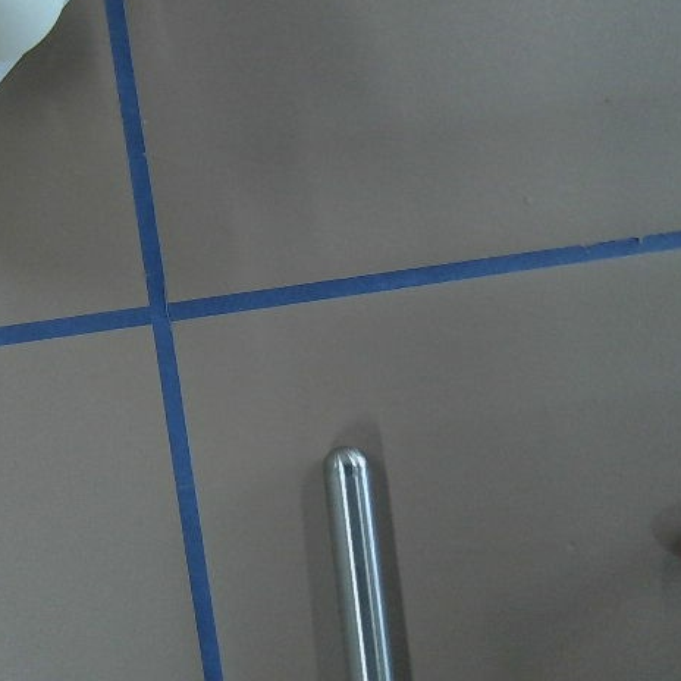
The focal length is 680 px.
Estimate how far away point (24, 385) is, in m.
0.36
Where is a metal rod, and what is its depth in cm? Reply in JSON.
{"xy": [347, 464], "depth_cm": 35.4}
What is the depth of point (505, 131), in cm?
37.0
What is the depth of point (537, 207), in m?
0.37
